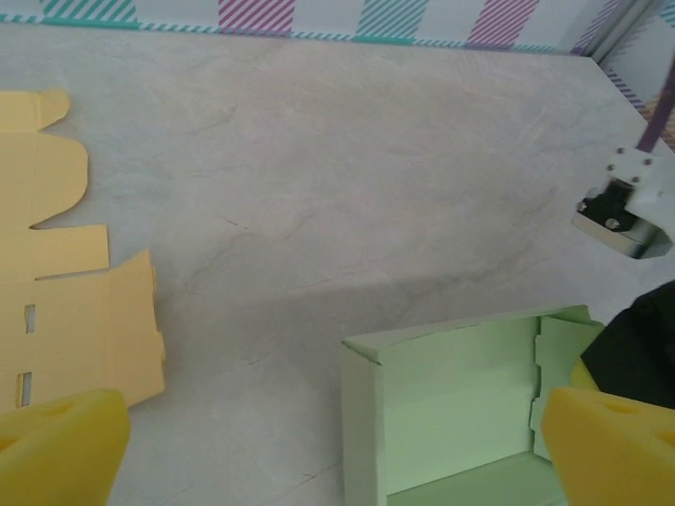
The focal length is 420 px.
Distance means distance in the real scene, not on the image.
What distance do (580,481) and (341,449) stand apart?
0.199 m

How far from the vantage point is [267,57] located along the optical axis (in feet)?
1.499

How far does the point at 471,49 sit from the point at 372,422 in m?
0.599

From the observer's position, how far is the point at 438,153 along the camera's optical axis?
0.438 m

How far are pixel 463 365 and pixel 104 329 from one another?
0.762ft

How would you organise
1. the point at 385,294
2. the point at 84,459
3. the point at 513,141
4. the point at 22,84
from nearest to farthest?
the point at 84,459 < the point at 385,294 < the point at 22,84 < the point at 513,141

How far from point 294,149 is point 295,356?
20.1cm

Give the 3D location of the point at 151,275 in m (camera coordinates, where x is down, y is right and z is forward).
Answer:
(0.014, -0.115, 0.263)

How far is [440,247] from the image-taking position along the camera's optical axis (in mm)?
371

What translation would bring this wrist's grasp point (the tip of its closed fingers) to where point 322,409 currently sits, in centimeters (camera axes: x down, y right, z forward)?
(6.8, -0.7, 18.1)

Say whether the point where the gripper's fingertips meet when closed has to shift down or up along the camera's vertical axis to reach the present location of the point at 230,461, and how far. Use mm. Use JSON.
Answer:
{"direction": "down", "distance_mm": 89}

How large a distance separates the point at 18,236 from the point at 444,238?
334 millimetres

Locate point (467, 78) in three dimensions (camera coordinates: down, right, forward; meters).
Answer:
(-0.226, 0.175, 0.529)

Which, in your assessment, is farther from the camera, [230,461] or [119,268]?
[119,268]

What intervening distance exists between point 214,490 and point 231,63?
39.6 cm

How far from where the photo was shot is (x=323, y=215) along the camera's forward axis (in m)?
0.360

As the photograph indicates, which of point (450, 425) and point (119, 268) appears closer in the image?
point (450, 425)

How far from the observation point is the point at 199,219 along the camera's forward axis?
0.329 meters

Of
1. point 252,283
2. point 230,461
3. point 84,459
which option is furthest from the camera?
point 252,283

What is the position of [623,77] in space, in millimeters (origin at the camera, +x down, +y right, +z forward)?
(-284, 469, 657)

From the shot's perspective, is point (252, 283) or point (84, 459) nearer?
point (84, 459)

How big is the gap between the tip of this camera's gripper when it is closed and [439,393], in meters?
0.183

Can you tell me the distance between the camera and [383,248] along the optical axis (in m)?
0.355

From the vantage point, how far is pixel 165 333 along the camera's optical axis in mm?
277

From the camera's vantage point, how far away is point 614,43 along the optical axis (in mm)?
647

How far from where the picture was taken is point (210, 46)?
0.444 m

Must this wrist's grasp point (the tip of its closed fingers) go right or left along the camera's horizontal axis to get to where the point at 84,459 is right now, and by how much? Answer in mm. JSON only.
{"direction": "left", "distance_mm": 48}
